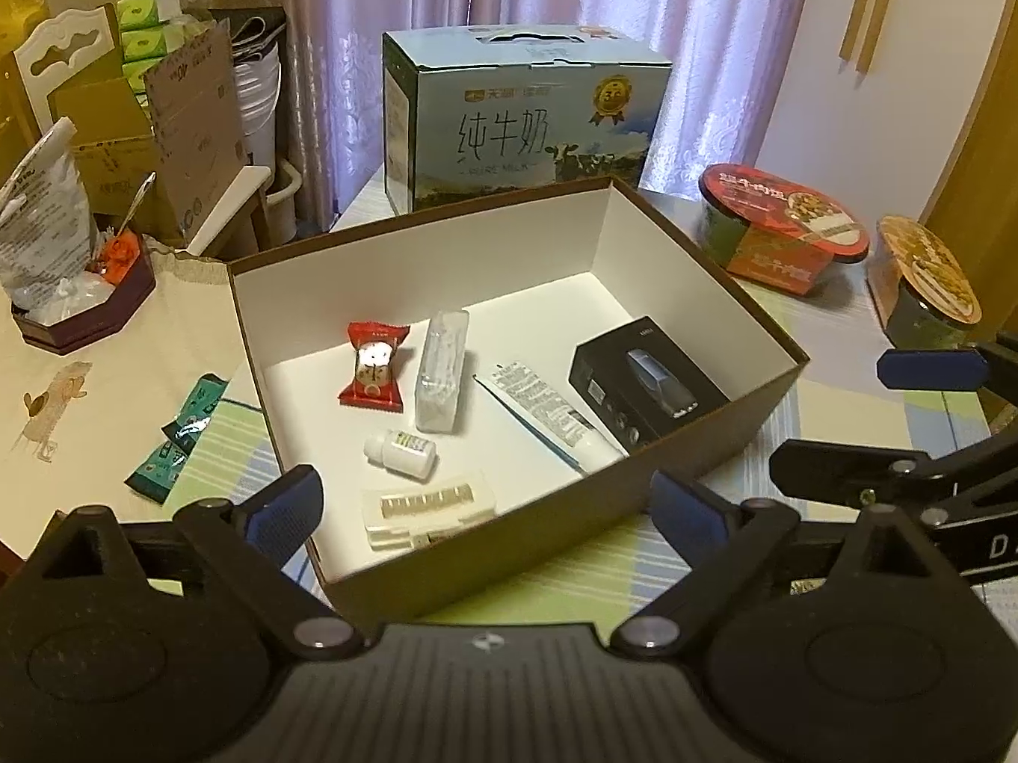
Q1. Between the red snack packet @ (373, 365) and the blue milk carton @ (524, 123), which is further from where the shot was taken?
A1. the blue milk carton

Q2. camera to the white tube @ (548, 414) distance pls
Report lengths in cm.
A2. 42.0 centimetres

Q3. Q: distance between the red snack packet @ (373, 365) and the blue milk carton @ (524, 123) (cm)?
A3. 26.4 centimetres

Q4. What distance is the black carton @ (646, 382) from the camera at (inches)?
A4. 16.3 inches

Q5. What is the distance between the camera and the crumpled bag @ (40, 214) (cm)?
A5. 76.5 centimetres

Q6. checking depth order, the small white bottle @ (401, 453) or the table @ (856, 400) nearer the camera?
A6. the small white bottle

